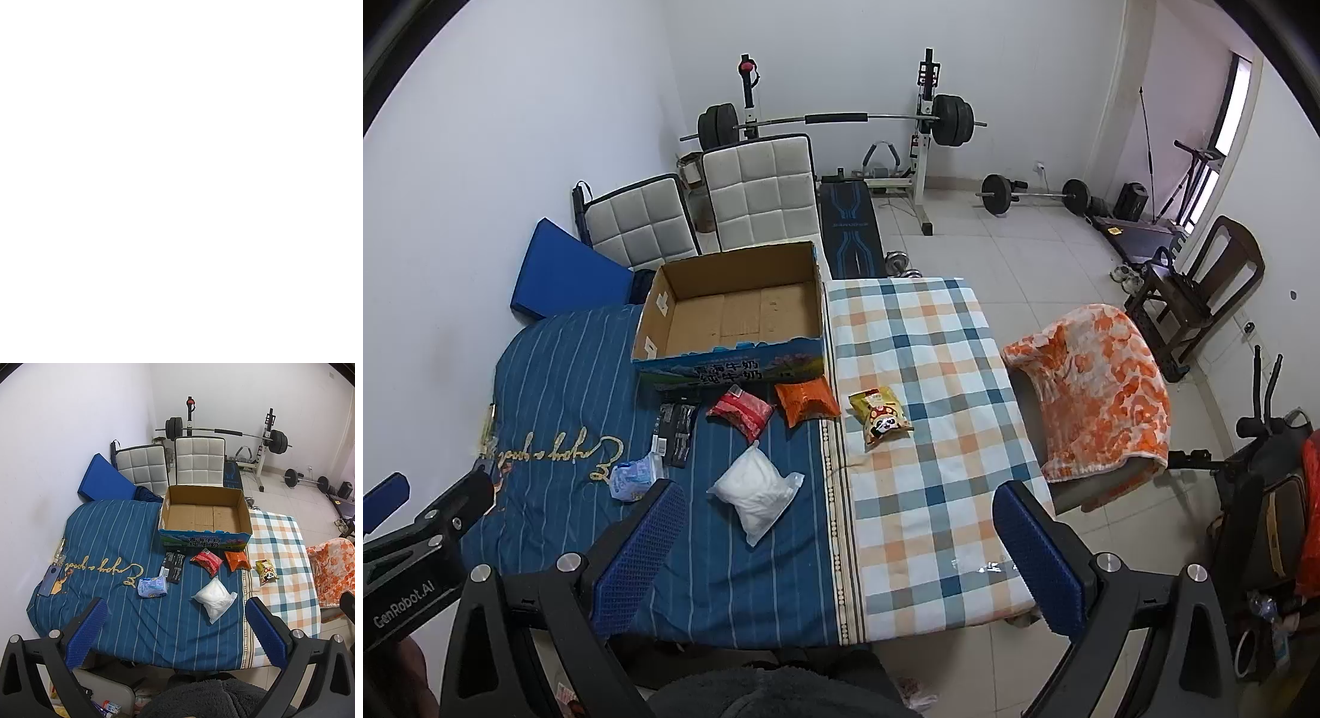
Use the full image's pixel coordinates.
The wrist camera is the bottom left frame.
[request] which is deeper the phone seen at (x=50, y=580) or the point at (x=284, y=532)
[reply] Looks like the point at (x=284, y=532).
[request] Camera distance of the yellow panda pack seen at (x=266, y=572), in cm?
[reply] Close to 53.6 centimetres.
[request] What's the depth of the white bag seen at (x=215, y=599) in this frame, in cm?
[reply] 46.9 centimetres from the camera.
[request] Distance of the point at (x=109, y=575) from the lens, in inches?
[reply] The point at (x=109, y=575) sits about 23.0 inches away.
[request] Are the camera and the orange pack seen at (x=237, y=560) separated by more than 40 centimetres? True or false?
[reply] true
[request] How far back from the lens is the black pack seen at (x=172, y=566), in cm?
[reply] It's 59.4 centimetres away.
